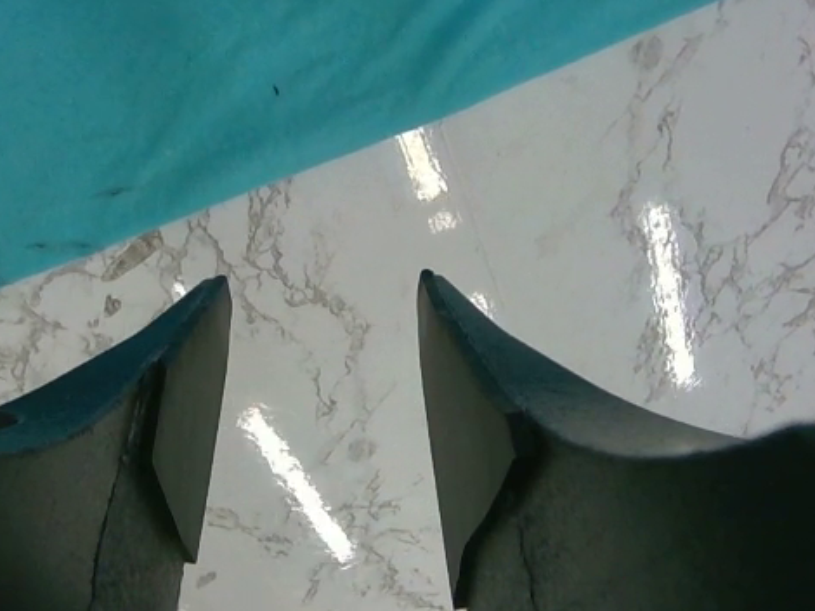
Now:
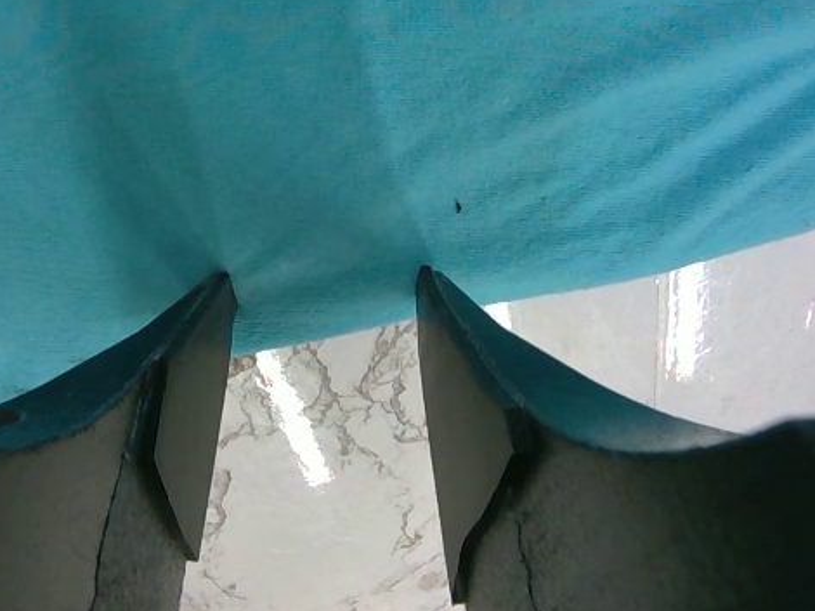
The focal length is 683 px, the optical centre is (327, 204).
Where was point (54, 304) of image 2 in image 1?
[9, 201]
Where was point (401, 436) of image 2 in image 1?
[291, 300]
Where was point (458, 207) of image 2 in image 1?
[276, 91]
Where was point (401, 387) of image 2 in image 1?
[278, 254]
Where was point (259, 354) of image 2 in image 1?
[162, 231]
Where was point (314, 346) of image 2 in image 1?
[204, 222]
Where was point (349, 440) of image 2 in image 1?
[251, 308]
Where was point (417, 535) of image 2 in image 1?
[331, 401]
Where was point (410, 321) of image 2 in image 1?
[269, 192]
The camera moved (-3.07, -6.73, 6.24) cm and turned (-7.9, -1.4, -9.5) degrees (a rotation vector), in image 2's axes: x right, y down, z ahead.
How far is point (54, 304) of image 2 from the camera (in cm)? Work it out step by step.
Match in image 1: (9, 201)
Lens distortion: small
Corrected for the turn = (9, 201) rotated by (7.9, 1.4, 9.5) degrees = (37, 56)
Shift in y = 56 - 304 = -248 px
Pixels from centre = 56 - 204 = -148 px
Depth = (focal length * move down - pixels from centre * move ahead) / shift = (683 * (-6.73) - (-148) * 6.24) / (-248) = (-4596.59 - (-923.52)) / (-248) = -3673.07 / (-248) = 14.8 cm
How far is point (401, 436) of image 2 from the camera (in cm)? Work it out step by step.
Match in image 1: (291, 300)
Lens distortion: small
Corrected for the turn = (291, 300) rotated by (7.9, 1.4, 9.5) degrees = (300, 200)
Shift in y = 200 - 436 = -236 px
Pixels from centre = 200 - 204 = -4 px
Depth = (focal length * move down - pixels from centre * move ahead) / shift = (683 * (-6.73) - (-4) * 6.24) / (-236) = (-4596.59 - (-24.96)) / (-236) = -4571.63 / (-236) = 19.4 cm
